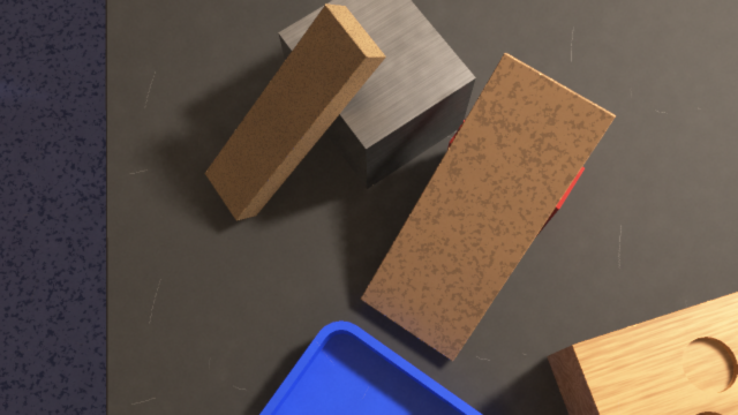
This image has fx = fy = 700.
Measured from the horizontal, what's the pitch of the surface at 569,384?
Around 90 deg.
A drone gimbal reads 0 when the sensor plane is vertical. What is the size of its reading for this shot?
Around 72 deg.
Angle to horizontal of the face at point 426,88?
Around 0 deg.
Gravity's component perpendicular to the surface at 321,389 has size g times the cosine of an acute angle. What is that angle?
Around 0 deg.
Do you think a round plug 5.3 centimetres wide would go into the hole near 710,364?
No.
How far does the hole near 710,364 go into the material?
Around 0.6 centimetres.
